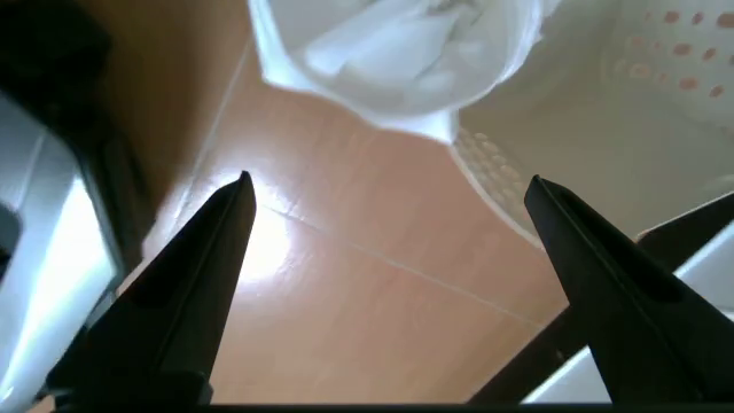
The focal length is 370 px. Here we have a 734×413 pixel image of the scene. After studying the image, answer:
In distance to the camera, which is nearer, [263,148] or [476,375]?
[263,148]

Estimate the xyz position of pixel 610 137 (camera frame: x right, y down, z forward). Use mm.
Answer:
(310, -89, 459)

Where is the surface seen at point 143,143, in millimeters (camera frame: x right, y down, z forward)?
(-345, -100, 575)

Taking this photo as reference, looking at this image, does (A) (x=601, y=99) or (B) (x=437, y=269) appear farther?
(B) (x=437, y=269)

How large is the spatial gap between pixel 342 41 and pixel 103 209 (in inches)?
16.79

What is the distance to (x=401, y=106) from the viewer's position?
0.795 feet

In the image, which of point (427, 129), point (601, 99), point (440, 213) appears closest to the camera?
point (427, 129)

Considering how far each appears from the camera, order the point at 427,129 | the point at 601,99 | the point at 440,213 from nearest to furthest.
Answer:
1. the point at 427,129
2. the point at 601,99
3. the point at 440,213

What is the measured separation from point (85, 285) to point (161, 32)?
0.364 meters

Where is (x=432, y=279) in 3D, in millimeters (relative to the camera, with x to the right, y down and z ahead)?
(143, 149, 770)

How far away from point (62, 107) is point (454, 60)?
478mm

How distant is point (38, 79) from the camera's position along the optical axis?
43.3 cm

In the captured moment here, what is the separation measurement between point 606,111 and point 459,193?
0.260m

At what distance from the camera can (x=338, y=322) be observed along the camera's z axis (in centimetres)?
79.3

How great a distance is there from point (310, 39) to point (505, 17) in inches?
4.86

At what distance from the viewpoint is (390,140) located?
2.018ft

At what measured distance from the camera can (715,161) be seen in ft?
1.216

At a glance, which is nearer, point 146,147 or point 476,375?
point 146,147

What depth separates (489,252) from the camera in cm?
75.0

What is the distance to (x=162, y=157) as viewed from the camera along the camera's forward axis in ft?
1.934

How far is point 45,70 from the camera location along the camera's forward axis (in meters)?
0.443

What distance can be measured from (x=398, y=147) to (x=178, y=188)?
0.375m

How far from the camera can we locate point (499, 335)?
87.5cm
